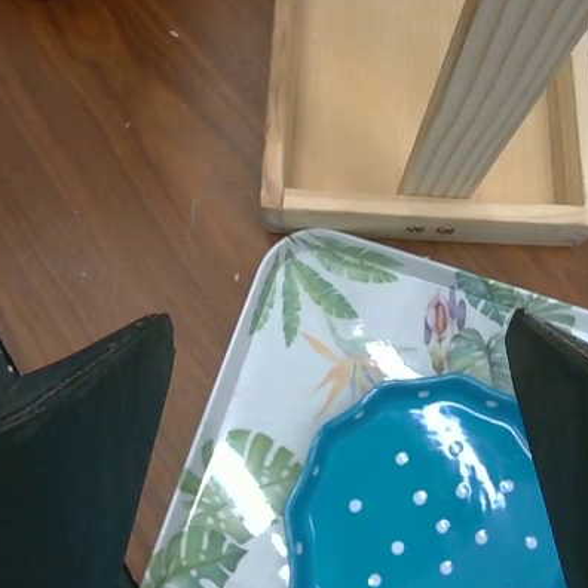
Measured from the leaf-patterned tray located at (343, 314), is the blue plate located at (416, 505) up or down in the camera frame? down
Horizontally in the frame, is the hand to the right or left of the blue plate located at (416, 505)? left
Moving the gripper 20 mm ahead, are its fingertips carried past the blue plate located at (416, 505)? Yes or no? no
